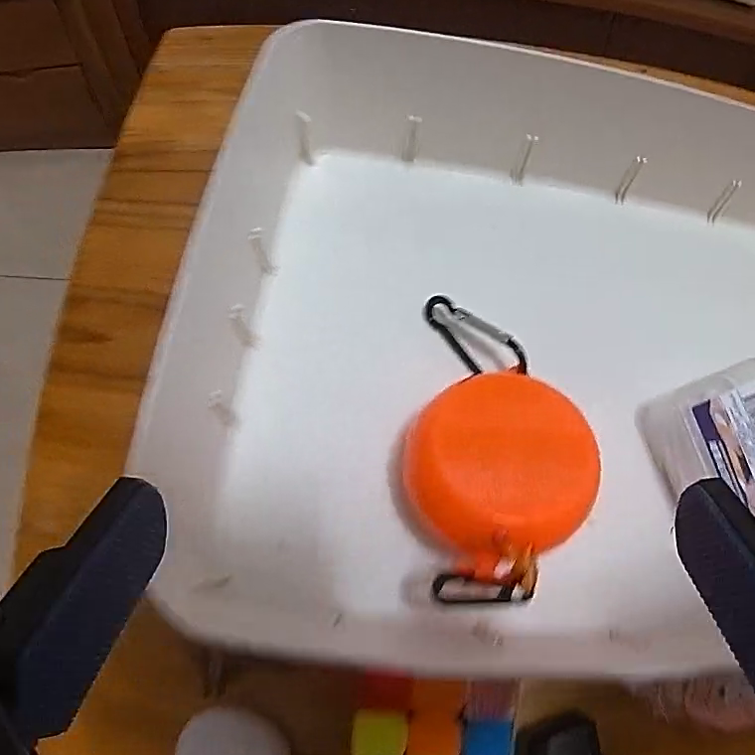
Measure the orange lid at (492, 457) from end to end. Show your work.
Actual span ≈ 7.3 cm
Edge pixels: (434, 398), (570, 535)
Span in the image = √((570 − 434)² + (535 − 398)²) = 193 px
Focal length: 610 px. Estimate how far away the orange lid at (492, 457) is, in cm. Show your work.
Depth = focal length × actual span ÷ span in the image = 610 × 7.3 ÷ 193 = 23.1 cm
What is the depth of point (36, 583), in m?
0.07
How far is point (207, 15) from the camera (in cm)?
94.3
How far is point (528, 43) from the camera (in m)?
0.99
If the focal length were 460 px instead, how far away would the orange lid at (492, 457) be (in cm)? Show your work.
Depth = focal length × actual span ÷ span in the image = 460 × 7.3 ÷ 193 = 17.4 cm
